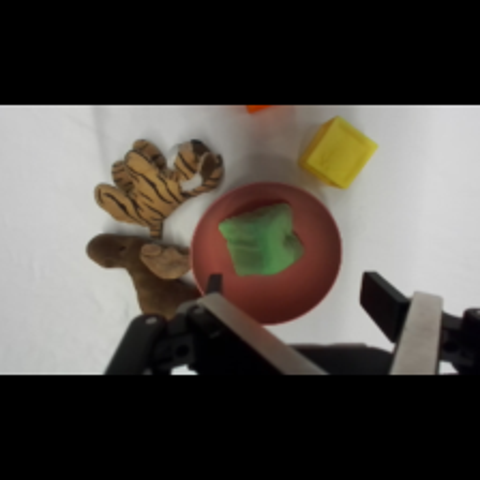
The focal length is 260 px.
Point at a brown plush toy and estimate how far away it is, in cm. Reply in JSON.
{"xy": [146, 191], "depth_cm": 28.0}
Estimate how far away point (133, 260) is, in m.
0.315
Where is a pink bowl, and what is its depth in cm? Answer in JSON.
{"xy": [288, 296], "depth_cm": 34.6}
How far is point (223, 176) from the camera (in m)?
0.335
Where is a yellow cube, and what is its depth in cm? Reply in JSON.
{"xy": [339, 153], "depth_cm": 28.0}
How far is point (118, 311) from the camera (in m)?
0.390
